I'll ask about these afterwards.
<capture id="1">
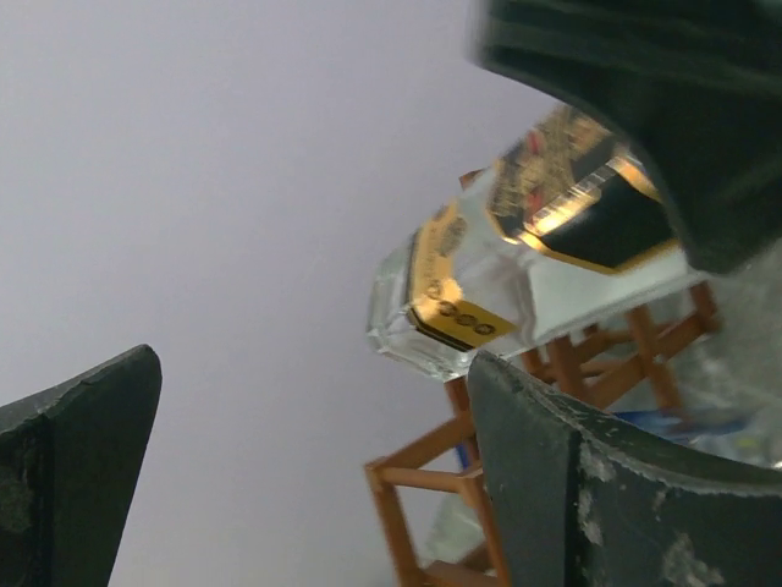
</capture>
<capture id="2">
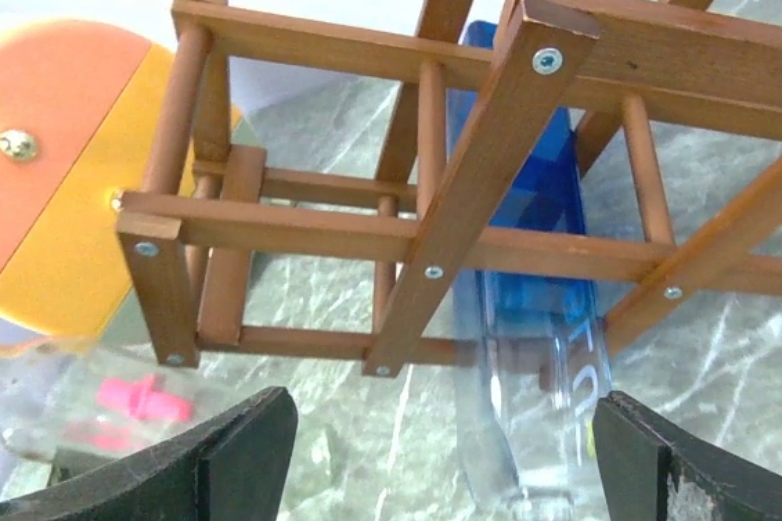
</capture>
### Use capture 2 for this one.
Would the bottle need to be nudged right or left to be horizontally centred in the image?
right

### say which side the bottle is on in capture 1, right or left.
right

